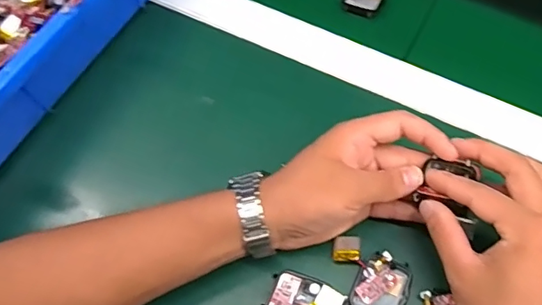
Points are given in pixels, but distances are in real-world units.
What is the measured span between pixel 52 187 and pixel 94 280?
175mm

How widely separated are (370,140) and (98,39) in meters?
0.257

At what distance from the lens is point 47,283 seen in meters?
0.306

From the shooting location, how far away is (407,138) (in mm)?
320

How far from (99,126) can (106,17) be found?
9.6 cm

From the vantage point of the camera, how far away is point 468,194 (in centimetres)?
29.0

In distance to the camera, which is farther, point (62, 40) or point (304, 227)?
point (62, 40)

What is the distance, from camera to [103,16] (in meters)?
0.439

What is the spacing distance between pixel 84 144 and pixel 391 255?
0.951 feet

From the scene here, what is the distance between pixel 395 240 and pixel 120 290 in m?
0.190

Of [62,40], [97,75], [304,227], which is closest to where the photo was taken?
[304,227]

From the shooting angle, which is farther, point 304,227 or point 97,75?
point 97,75

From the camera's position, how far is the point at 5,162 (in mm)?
428

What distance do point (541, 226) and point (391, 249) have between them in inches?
4.78

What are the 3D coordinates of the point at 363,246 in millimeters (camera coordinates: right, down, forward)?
(71, 71, 357)

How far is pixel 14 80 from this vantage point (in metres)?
0.391

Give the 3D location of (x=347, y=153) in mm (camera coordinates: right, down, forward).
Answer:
(53, 1, 323)

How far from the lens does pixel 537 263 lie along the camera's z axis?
0.253m

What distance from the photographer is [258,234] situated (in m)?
0.321

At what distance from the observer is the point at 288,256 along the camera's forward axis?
36.4 cm

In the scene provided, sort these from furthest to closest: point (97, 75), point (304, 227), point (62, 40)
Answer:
point (97, 75) > point (62, 40) > point (304, 227)

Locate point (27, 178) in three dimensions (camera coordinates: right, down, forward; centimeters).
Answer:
(-19.2, 2.4, 44.4)
